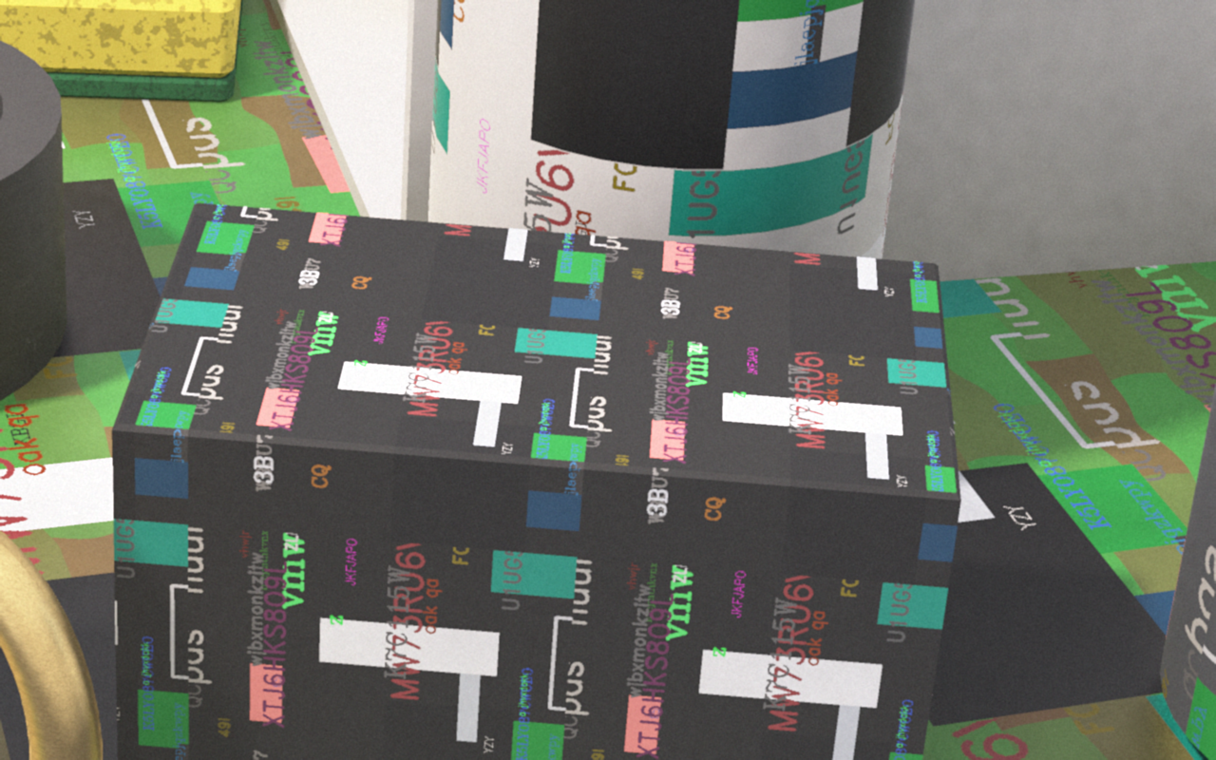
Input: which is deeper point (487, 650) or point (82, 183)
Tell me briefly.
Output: point (82, 183)
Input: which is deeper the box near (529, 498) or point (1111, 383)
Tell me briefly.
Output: point (1111, 383)
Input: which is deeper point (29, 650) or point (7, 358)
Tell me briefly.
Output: point (7, 358)
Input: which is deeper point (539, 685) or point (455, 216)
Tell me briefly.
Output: point (455, 216)
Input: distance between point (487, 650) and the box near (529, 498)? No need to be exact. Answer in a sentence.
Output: That's roughly 3 cm.
